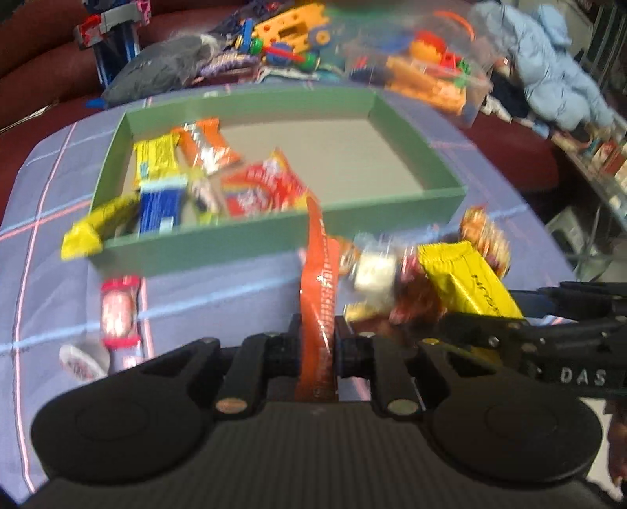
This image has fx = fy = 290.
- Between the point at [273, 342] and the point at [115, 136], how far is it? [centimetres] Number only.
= 32.2
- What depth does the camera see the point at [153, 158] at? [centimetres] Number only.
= 29.3
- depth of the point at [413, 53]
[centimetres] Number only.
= 59.8
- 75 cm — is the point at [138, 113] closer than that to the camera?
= Yes
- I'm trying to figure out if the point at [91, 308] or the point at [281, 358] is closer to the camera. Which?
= point at [281, 358]
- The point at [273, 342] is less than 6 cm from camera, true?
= No
